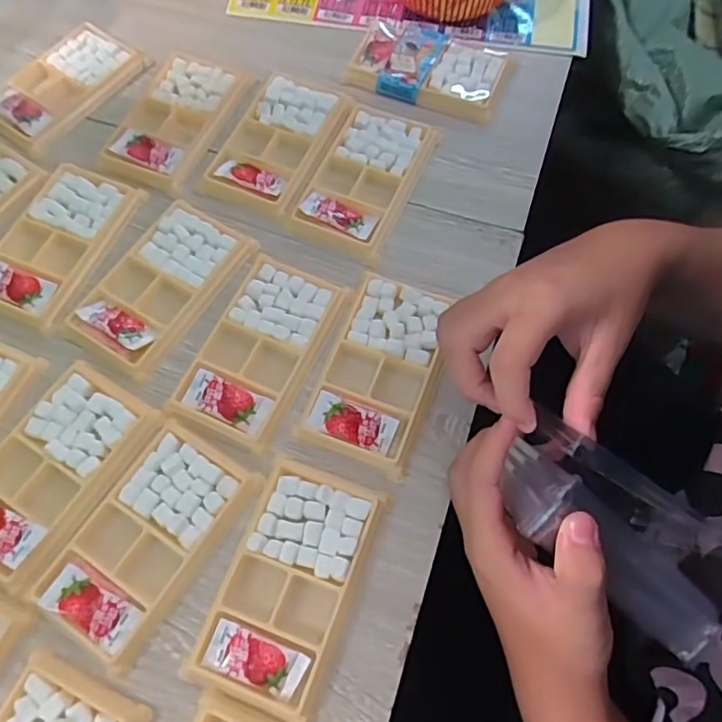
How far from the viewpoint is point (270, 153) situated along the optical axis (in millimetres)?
491

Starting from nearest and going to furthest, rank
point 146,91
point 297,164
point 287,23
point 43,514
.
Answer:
point 43,514
point 297,164
point 146,91
point 287,23

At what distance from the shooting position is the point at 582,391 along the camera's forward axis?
12.32 inches

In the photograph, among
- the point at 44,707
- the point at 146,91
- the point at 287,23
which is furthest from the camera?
the point at 287,23

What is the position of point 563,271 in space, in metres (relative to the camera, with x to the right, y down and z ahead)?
(0.106, -0.047, 0.312)

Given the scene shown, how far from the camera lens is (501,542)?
0.310 metres

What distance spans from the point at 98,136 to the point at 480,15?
1.208 ft

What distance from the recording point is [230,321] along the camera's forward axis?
1.393 feet

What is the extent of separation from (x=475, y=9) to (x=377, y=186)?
0.214 meters

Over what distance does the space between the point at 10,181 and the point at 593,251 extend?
18.08 inches

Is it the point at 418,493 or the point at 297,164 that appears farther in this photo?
the point at 297,164

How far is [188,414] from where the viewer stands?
1.321 feet

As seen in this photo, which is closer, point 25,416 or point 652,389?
point 25,416

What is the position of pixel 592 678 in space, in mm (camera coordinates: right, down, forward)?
(117, 161, 300)

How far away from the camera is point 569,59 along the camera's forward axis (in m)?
0.526

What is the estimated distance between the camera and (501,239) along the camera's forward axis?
459mm

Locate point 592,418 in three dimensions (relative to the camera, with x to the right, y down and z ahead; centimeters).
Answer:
(12.1, 3.0, 30.9)

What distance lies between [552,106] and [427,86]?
0.108 m

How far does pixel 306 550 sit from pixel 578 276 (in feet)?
0.737

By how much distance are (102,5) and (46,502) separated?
1.716 ft

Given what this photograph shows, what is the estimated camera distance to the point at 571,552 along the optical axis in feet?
0.906

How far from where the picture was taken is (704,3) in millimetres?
722

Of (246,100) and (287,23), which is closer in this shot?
(246,100)
